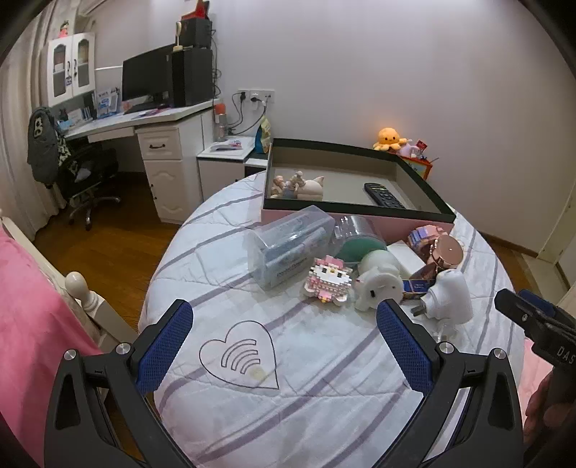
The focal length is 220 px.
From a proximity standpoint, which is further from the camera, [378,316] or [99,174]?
[99,174]

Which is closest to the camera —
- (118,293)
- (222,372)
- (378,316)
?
(378,316)

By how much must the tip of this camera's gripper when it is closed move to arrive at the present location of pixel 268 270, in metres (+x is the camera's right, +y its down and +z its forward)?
(-0.013, -0.004, 0.066)

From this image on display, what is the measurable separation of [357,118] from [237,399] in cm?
148.2

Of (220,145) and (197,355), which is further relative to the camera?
(220,145)

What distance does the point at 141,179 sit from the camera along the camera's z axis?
1.801 m

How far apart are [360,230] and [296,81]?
131.5cm

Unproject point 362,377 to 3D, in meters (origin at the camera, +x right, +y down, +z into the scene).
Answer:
(0.067, 0.118, 0.149)

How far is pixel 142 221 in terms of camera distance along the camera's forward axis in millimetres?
1350

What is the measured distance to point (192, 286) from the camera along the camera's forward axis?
20.8 cm

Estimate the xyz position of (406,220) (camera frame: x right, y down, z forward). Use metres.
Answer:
(0.159, -0.020, 0.253)

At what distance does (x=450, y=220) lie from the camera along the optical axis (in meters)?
0.255

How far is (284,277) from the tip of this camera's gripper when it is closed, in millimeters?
87

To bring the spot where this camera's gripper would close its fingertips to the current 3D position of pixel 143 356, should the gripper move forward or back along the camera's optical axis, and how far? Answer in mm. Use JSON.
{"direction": "back", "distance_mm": 71}

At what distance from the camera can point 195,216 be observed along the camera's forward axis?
301mm

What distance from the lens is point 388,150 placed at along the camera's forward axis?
1.132 metres

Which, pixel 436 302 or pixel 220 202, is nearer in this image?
pixel 436 302

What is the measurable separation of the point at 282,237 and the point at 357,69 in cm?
137.2

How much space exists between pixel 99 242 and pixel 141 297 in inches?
26.06

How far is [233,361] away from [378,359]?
12.6cm

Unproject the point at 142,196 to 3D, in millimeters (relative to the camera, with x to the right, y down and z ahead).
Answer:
(-1180, -343, 1588)

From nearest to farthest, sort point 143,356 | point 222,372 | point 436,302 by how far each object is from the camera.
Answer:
point 143,356 < point 222,372 < point 436,302

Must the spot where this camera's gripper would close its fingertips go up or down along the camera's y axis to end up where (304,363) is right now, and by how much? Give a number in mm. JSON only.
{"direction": "down", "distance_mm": 69}

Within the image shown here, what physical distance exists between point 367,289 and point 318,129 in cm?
135.7

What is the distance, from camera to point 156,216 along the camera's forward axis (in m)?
1.406

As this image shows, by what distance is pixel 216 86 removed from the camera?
1.205 metres

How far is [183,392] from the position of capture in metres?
0.131
